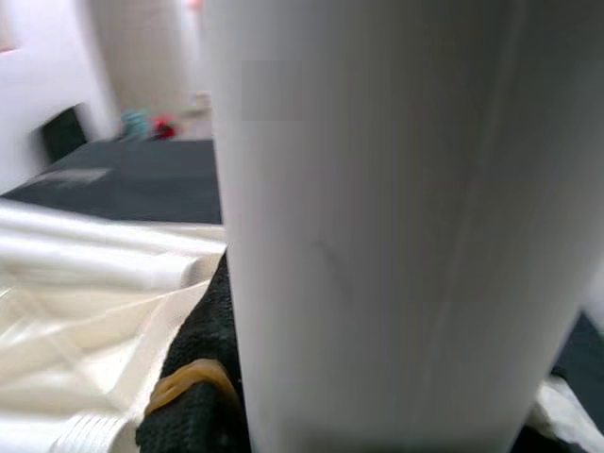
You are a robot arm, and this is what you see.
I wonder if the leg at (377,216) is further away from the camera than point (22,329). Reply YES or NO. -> NO
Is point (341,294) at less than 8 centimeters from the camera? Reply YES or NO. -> YES
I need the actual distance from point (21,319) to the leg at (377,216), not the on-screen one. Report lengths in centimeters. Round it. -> It comes to 34 centimeters.
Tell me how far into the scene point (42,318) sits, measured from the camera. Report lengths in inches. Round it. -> Roughly 12 inches.
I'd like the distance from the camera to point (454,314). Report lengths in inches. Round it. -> The depth is 2 inches.
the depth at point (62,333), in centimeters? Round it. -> I'd estimate 28 centimeters.
